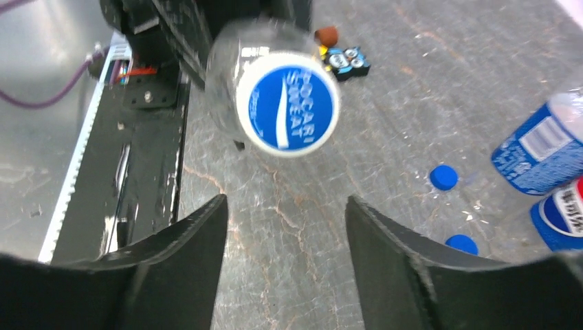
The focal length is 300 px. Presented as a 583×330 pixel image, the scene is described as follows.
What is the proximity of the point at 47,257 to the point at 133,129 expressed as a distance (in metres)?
0.168

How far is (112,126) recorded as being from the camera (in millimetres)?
382

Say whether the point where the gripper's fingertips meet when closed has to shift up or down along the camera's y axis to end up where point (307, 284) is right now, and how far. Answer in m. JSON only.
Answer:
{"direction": "down", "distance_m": 0.101}

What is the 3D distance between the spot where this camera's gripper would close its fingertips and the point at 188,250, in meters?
0.066

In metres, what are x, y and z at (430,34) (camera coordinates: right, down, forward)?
(0.245, -0.230, 0.517)

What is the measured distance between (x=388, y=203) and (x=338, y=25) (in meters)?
0.338

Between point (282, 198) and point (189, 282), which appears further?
point (282, 198)

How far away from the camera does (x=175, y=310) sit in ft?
0.270

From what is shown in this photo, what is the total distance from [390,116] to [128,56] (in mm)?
405

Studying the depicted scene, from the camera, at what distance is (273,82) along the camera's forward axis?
0.080m

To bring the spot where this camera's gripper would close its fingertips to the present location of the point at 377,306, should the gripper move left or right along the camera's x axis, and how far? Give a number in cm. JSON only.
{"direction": "right", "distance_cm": 3.1}

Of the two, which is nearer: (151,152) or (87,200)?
(87,200)

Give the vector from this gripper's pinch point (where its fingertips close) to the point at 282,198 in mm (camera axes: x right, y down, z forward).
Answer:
(-7, 21, 194)

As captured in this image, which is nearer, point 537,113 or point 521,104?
point 537,113

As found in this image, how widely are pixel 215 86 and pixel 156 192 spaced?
25.8 cm

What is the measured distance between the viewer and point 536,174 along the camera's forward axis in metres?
0.263

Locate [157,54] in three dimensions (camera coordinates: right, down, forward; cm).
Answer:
(-18.5, -15.5, 41.2)

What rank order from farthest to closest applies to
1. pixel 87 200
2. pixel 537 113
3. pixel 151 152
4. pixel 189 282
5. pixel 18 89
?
1. pixel 18 89
2. pixel 151 152
3. pixel 87 200
4. pixel 537 113
5. pixel 189 282

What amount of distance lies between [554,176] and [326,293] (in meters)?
0.228

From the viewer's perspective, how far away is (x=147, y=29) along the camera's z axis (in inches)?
14.95

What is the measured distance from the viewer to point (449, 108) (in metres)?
0.427

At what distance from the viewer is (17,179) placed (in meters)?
0.338

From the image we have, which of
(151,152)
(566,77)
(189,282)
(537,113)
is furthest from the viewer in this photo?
(566,77)

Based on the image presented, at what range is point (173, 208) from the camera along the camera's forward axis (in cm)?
33.3

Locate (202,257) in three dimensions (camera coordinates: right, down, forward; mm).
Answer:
(-32, 33, 107)

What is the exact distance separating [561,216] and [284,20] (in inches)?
10.64

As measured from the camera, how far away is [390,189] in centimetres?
35.5
